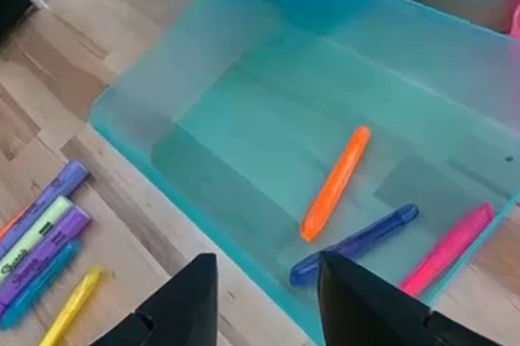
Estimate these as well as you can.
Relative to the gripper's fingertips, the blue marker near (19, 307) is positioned 17 cm left, 15 cm down and 20 cm forward.
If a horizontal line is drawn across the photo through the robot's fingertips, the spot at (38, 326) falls below it.
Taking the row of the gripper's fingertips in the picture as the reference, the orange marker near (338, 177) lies above it.
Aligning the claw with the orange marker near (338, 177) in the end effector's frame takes 6 cm right and 4 cm down.
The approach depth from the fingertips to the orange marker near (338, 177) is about 19 cm.
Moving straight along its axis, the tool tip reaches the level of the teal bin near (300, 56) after 29 cm.
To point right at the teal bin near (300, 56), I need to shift 5 cm right and 3 cm up.
